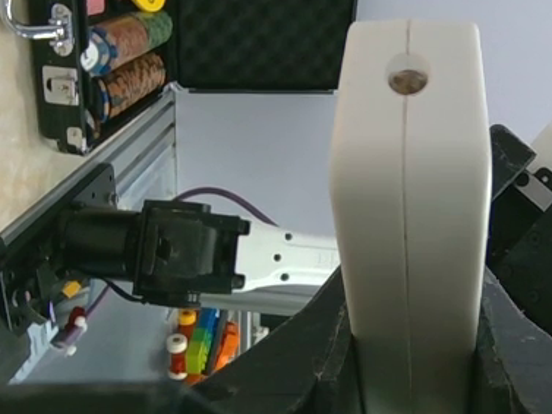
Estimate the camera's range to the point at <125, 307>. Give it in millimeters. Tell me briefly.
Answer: Relative to the camera, the point at <125, 307> sits at a depth of 783 millimetres.
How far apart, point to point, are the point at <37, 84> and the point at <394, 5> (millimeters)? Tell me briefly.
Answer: The point at <37, 84> and the point at <394, 5> sit about 420 millimetres from each other.
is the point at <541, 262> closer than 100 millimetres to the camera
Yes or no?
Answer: No
